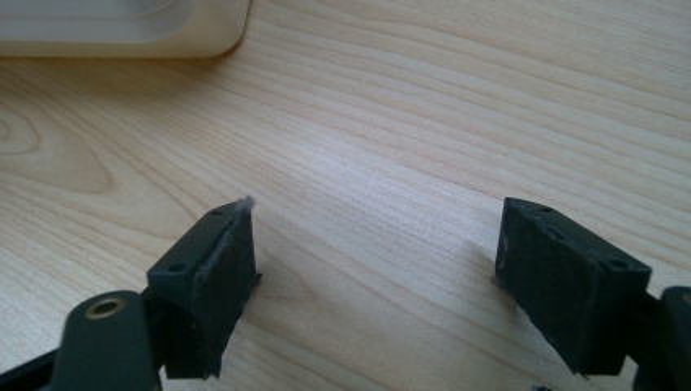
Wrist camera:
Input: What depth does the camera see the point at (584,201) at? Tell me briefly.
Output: Somewhere near 0.125 meters.
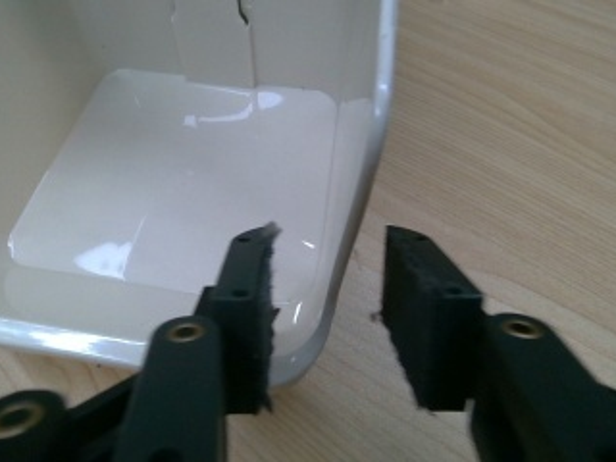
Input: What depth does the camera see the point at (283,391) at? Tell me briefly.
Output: Somewhere near 0.146 meters.
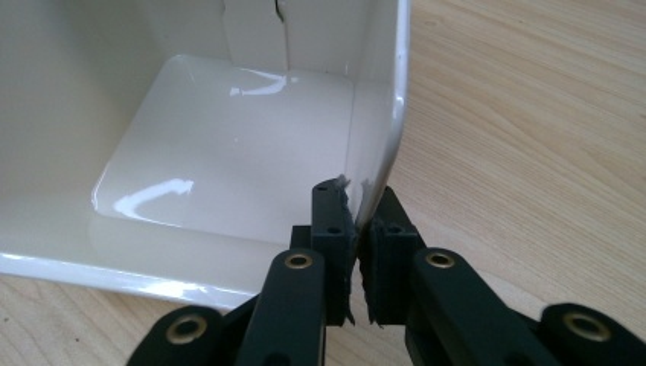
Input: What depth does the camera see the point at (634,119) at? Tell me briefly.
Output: Somewhere near 0.220 meters.
